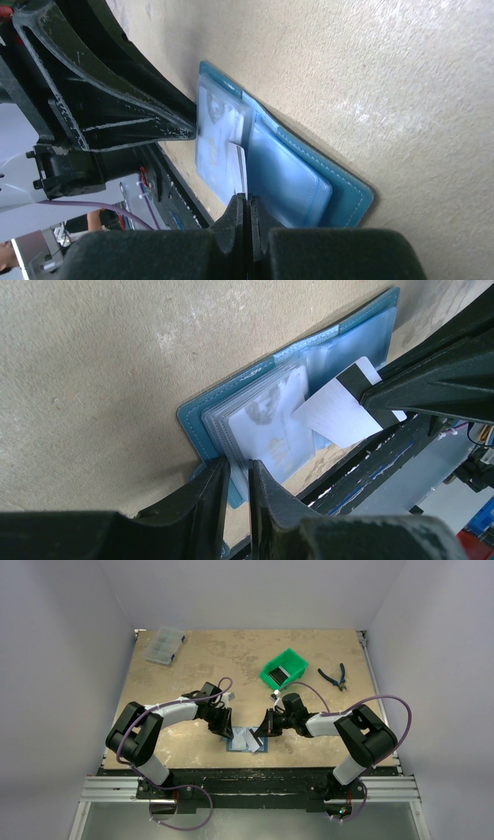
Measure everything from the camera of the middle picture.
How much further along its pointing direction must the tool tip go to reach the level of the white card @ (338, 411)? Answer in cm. 3 cm
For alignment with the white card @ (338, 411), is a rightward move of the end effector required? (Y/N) Y
